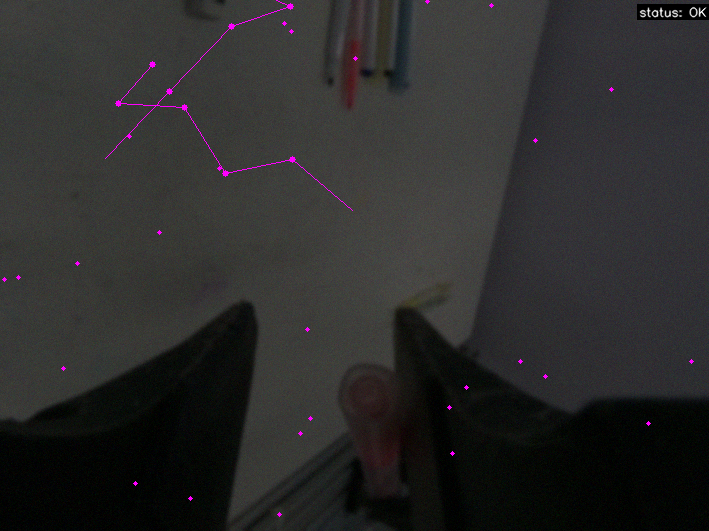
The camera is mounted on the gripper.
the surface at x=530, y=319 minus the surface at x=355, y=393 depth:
70.7 centimeters
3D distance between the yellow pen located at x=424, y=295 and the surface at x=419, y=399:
50.4 centimeters
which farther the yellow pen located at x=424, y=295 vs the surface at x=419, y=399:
The yellow pen located at x=424, y=295
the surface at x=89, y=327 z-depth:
23.5 centimeters
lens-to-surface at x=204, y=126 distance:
25.9 centimeters
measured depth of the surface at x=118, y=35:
20.7 centimeters
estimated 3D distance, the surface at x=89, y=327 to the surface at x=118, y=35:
12.6 centimeters
